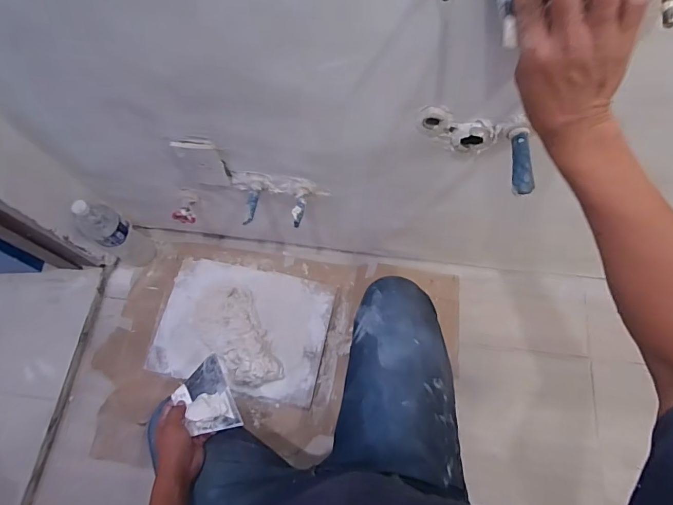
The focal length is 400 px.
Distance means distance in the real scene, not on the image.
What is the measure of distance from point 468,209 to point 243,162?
0.416 metres

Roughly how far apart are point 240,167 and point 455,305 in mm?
601

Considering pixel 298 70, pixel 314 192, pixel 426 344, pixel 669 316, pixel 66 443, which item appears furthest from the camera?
pixel 66 443

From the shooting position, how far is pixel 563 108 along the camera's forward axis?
0.362 meters

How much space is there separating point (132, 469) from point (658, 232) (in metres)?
1.038

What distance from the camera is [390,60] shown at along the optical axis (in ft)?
1.523

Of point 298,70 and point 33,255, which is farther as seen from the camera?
point 33,255

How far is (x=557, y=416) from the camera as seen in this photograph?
2.937 feet

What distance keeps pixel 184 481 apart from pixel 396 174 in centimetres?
58.6

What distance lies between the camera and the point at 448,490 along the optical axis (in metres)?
0.584

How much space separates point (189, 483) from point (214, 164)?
0.520 m

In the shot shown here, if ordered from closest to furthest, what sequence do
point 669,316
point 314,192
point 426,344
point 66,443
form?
point 669,316 < point 426,344 < point 314,192 < point 66,443

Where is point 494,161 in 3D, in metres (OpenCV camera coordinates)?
(0.255, -0.147, 0.644)

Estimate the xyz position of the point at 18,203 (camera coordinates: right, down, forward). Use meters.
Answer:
(-0.584, -0.089, 0.735)

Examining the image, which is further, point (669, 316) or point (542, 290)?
point (542, 290)

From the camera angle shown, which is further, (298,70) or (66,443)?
(66,443)

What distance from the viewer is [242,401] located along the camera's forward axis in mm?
915

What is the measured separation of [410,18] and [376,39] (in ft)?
0.142

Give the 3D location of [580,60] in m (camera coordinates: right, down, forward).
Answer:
(0.202, -0.158, 0.330)

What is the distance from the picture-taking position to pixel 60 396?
938mm

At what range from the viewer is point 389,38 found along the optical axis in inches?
17.17

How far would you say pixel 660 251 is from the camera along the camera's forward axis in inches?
13.47

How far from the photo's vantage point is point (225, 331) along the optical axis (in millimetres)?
938
